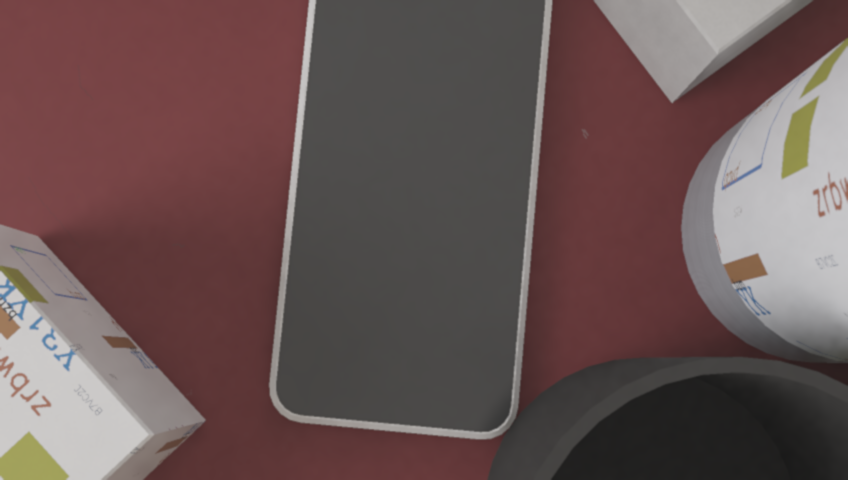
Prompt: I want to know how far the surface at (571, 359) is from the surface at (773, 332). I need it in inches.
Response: About 2.4 inches

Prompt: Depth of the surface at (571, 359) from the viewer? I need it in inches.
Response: About 13.7 inches

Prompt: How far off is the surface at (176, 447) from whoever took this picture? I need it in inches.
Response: About 13.5 inches

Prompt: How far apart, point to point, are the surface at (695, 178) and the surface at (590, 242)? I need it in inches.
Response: About 1.4 inches

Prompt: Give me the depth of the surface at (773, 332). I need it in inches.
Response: About 12.2 inches

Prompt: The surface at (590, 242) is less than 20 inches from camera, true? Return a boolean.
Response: True

